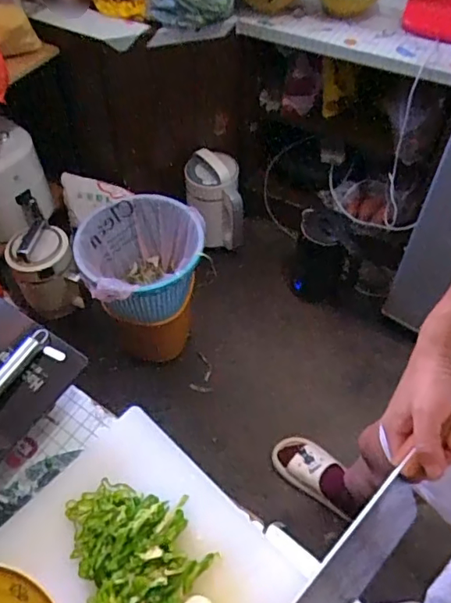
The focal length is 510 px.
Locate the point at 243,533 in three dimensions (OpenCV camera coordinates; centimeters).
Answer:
(1.8, 23.8, 55.4)

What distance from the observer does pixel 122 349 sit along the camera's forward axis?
1.40 metres

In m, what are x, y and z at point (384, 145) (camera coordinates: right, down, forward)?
(0.508, -0.501, 1.637)

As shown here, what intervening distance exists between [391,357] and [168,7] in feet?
3.66

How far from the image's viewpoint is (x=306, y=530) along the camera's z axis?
1204mm

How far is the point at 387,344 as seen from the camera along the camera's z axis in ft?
4.91

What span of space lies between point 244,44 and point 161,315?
733mm

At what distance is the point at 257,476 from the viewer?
1.30 metres

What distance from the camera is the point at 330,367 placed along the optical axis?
1487 millimetres

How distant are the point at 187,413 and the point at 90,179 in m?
0.77

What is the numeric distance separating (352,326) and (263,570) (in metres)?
1.06

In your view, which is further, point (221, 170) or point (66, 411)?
point (221, 170)

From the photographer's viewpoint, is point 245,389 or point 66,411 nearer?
point 66,411

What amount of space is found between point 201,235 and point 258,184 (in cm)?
66.4

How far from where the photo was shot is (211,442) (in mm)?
1368

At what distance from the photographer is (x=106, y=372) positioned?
1380 mm

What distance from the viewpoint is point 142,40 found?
129.1 cm

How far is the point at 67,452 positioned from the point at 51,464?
2.2 centimetres

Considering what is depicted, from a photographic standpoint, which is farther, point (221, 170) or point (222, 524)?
point (221, 170)

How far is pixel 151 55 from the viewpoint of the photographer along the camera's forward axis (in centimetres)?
136.4

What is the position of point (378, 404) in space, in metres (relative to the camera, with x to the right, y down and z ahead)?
(0.410, 0.274, 1.429)

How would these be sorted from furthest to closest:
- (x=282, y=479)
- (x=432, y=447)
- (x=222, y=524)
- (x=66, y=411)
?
(x=282, y=479) > (x=66, y=411) > (x=222, y=524) > (x=432, y=447)

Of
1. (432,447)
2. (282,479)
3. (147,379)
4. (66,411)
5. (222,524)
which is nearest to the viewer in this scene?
(432,447)
